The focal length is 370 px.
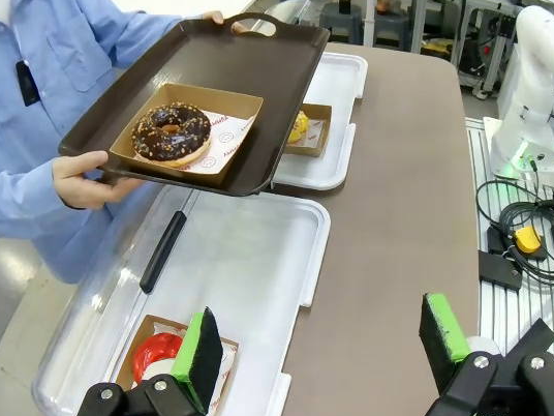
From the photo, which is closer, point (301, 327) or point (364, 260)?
point (301, 327)

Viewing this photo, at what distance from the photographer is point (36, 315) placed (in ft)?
4.728

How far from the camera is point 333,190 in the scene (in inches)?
25.75

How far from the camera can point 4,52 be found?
435mm

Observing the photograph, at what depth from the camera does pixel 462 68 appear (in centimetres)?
218.1

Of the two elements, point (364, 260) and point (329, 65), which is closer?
point (364, 260)

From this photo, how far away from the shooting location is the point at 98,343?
0.490 m

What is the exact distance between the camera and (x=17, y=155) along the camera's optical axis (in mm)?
494

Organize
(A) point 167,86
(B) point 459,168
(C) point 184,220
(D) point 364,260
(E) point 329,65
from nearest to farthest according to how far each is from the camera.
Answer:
(A) point 167,86 < (D) point 364,260 < (C) point 184,220 < (B) point 459,168 < (E) point 329,65

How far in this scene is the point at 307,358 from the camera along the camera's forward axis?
47.8 cm

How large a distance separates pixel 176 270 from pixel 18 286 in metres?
1.556

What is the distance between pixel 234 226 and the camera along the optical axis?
24.06 inches

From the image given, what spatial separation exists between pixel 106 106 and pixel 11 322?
154.2 centimetres

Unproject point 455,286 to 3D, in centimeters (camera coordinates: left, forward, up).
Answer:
(-27.5, 52.5, -12.2)

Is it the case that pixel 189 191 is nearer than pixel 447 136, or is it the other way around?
pixel 189 191

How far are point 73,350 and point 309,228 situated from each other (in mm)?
418

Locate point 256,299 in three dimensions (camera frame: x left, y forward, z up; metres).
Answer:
(0.029, 0.530, -0.132)

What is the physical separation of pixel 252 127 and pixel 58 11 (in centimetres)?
41.5

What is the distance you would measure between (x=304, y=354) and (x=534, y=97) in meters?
0.751

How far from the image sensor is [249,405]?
0.434m

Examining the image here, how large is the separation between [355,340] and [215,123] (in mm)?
352

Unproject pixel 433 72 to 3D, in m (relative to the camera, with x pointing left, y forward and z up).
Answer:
(-0.411, 0.880, 0.354)

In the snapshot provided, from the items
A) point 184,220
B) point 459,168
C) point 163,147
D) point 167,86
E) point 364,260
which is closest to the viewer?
point 163,147
